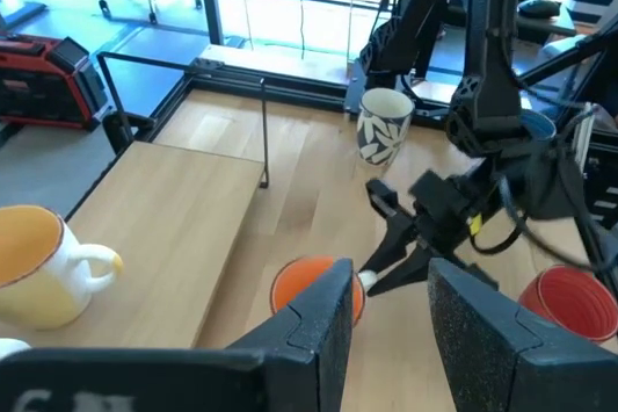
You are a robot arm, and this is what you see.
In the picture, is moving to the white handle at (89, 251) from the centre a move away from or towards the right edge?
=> away from
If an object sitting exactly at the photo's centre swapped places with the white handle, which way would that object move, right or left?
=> left
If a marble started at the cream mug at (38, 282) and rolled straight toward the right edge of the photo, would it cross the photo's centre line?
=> yes
